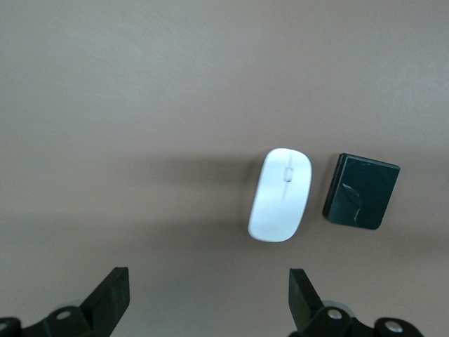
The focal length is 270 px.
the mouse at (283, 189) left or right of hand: right
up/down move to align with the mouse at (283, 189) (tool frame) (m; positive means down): -0.027
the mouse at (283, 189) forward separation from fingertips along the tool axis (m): 0.156
